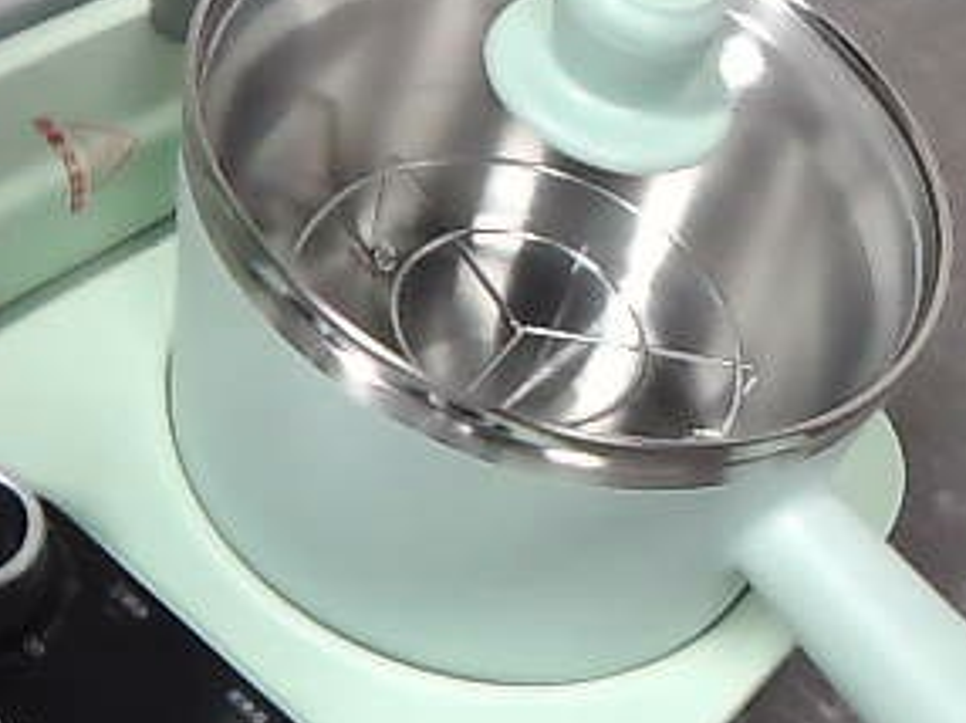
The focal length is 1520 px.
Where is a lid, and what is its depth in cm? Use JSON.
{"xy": [643, 258], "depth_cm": 36.8}
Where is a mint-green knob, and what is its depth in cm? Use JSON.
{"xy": [599, 62], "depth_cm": 26.9}
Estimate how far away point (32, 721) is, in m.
0.300
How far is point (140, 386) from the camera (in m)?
0.351
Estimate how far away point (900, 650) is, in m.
0.294
